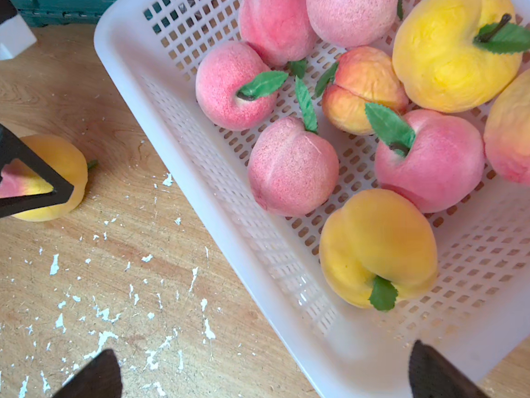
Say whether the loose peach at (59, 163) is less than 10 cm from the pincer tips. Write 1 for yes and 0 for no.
0

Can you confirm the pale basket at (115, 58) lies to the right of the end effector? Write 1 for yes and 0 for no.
0

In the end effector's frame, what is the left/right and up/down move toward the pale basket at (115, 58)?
left 12.5 cm / up 6.4 cm

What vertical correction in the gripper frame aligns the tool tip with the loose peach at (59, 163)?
down 2.1 cm

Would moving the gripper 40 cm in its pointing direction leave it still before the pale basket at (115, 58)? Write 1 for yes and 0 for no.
0

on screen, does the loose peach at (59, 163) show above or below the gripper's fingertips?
above

